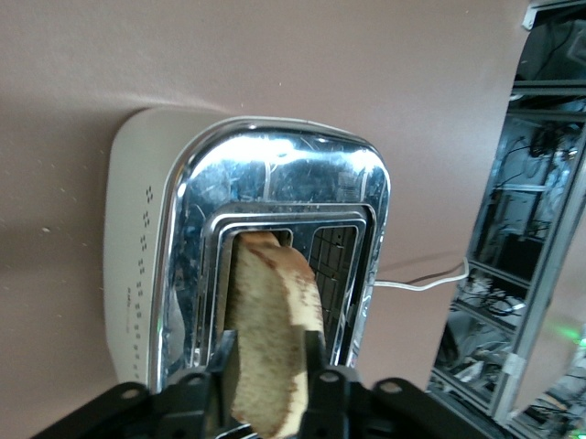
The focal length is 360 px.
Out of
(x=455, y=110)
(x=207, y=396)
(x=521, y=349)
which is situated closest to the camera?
(x=207, y=396)

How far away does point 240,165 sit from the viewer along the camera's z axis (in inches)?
6.57

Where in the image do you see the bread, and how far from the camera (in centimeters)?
(272, 338), 17.6 centimeters

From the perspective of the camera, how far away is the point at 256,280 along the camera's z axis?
0.18 meters

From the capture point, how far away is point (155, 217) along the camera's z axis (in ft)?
0.56

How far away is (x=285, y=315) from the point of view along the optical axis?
16.8cm

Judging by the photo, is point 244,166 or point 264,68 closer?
point 244,166

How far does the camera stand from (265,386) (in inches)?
7.21

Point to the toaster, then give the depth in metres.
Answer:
[137, 275], 0.195 metres

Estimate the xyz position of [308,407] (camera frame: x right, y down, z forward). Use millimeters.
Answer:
(4, 51, 96)

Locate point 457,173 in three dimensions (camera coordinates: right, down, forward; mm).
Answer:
(277, -82, 603)

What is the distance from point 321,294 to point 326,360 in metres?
0.12

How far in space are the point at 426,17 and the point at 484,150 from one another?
0.922 feet

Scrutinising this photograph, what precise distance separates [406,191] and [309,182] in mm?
385

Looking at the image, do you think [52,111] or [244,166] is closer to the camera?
[244,166]

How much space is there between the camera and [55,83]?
25.9 cm

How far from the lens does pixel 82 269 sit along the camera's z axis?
305mm

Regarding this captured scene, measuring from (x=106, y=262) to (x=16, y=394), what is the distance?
0.484 feet

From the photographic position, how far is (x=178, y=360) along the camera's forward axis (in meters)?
0.18
